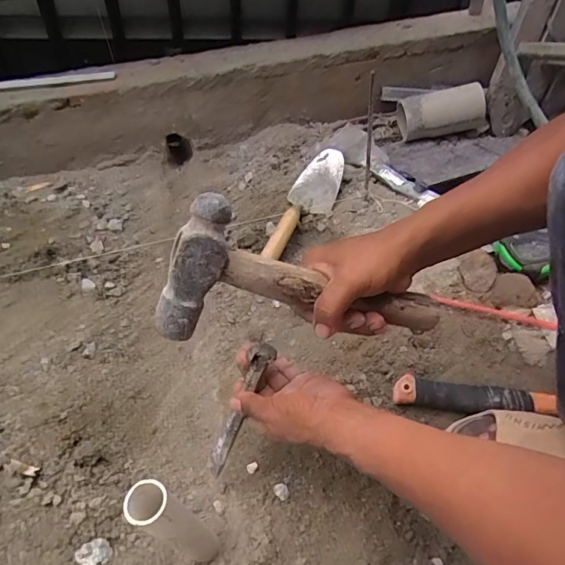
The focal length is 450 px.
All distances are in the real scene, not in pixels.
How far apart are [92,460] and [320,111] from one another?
876mm

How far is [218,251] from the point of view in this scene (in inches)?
13.18

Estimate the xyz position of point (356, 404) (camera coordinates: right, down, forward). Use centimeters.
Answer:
(6.8, 11.1, 41.1)

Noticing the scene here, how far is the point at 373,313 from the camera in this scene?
0.397 metres

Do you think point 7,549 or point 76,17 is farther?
point 76,17

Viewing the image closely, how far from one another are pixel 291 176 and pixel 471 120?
0.430 meters

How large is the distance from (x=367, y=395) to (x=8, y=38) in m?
1.121

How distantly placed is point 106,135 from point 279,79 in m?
0.402

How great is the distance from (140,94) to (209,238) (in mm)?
749

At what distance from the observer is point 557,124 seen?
0.409 meters

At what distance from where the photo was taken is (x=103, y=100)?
36.53 inches

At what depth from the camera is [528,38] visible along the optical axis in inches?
36.43

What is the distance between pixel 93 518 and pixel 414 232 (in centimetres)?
45.0

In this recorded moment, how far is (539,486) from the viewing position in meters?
0.275

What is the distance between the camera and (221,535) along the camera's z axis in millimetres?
518

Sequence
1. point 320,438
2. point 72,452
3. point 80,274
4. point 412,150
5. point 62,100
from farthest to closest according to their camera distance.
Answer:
point 412,150, point 62,100, point 80,274, point 72,452, point 320,438

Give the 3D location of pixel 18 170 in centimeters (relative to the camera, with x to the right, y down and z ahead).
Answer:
(-54.3, -23.1, 93.1)

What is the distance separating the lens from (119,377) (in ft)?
2.040

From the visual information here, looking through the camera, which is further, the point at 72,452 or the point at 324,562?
the point at 72,452

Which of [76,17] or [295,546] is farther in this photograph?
[76,17]

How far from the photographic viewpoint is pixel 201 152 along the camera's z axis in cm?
104.1

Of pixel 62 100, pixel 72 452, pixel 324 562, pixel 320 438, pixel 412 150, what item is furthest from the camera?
pixel 412 150

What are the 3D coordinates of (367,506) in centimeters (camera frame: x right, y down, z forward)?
(9.0, 23.8, 47.9)
